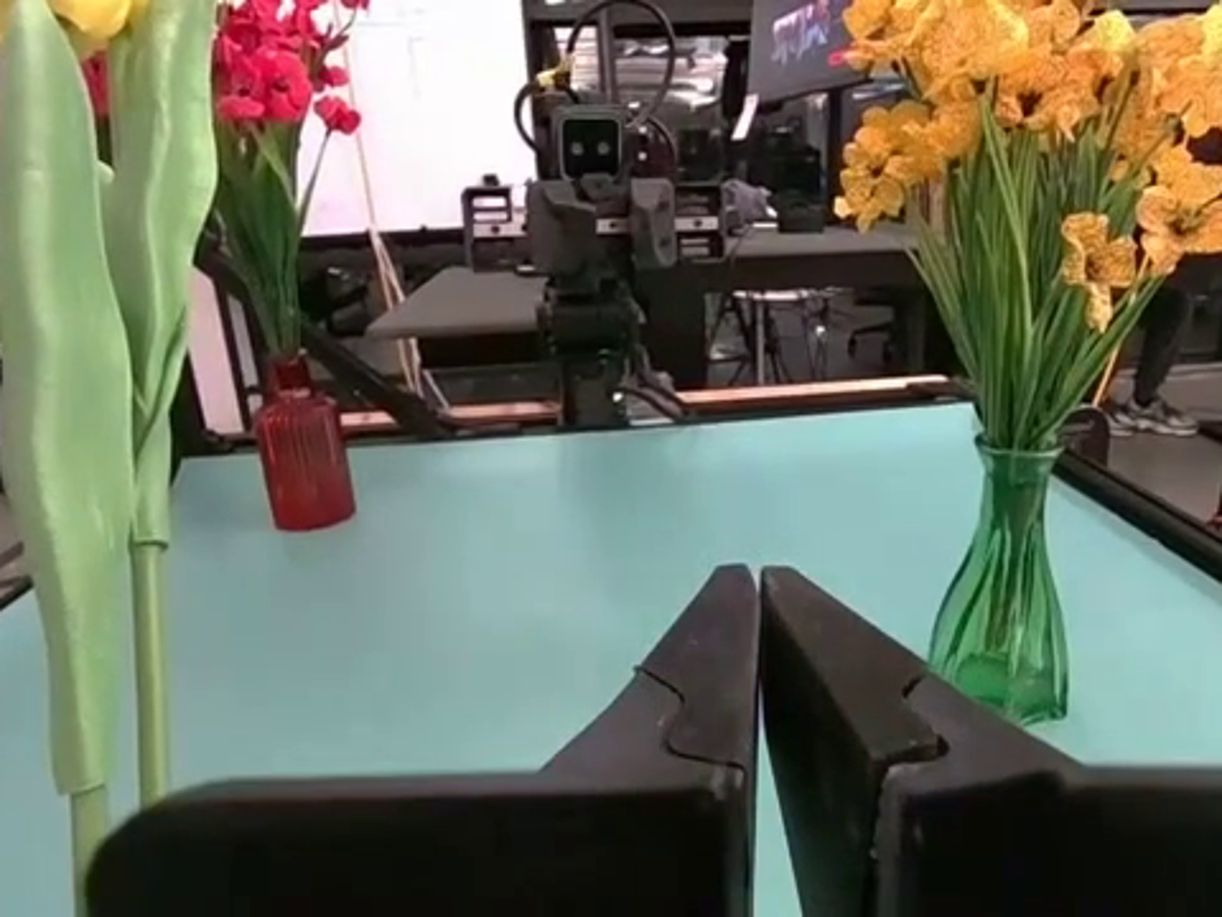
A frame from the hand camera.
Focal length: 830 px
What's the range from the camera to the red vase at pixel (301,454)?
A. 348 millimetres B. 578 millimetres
B. 578 millimetres
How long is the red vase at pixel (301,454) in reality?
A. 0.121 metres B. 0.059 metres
A. 0.121 metres
